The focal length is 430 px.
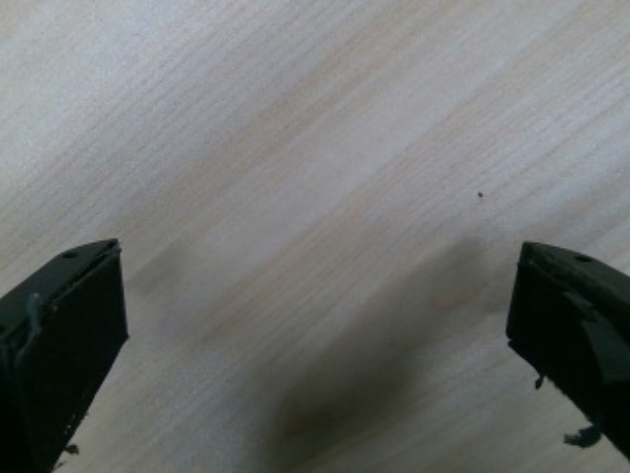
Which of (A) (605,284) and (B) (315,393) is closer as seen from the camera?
(A) (605,284)

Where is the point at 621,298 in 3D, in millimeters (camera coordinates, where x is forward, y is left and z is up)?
(67, -45, -9)

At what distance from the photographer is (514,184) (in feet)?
0.358

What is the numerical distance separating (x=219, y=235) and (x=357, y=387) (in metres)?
0.054

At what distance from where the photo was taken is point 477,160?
108 millimetres

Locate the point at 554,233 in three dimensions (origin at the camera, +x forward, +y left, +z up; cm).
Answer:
(11.1, -5.9, 0.1)

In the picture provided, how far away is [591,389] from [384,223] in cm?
5.5

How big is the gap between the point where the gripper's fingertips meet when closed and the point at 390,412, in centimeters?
4.4

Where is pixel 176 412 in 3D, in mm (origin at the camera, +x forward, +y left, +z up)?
(113, 38, -48)

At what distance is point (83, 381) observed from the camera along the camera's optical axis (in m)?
0.072

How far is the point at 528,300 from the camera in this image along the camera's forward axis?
0.280 ft

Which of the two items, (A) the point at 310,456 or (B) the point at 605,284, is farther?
(A) the point at 310,456

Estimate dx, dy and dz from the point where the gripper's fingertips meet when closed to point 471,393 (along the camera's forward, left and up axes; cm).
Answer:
(0.2, -4.1, -3.4)

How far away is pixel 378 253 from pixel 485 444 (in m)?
0.060

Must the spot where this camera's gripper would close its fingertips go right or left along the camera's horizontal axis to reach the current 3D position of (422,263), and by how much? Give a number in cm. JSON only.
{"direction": "right", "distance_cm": 2.7}

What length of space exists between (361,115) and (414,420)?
8.1 centimetres

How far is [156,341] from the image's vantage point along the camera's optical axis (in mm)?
110

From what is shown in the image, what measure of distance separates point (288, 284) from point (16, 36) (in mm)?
91

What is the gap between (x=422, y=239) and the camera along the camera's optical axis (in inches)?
4.32

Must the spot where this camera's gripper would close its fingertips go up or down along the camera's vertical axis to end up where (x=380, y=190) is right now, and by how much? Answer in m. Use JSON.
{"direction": "up", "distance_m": 0.019}

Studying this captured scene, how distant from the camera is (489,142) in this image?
0.107 meters

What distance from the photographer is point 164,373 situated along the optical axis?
0.111m

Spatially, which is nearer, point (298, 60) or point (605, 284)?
point (605, 284)

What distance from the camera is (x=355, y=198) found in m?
0.108
